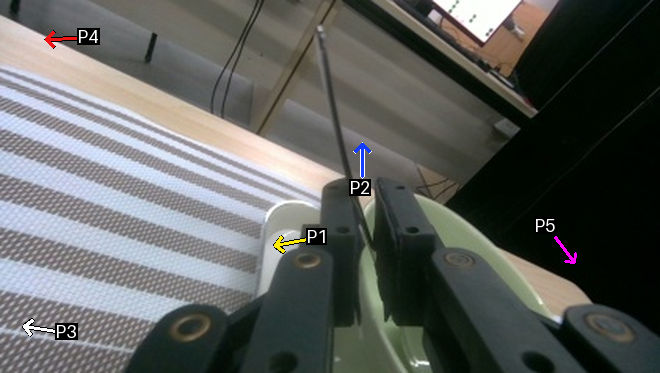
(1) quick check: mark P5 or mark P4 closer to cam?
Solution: Mark P4.
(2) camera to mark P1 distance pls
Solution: Approximately 19.0 cm.
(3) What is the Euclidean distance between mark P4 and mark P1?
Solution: Approximately 22.2 cm.
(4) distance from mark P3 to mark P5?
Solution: Approximately 139.3 cm.
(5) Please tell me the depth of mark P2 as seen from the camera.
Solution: Approximately 194.9 cm.
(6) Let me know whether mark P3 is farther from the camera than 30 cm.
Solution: Nope.
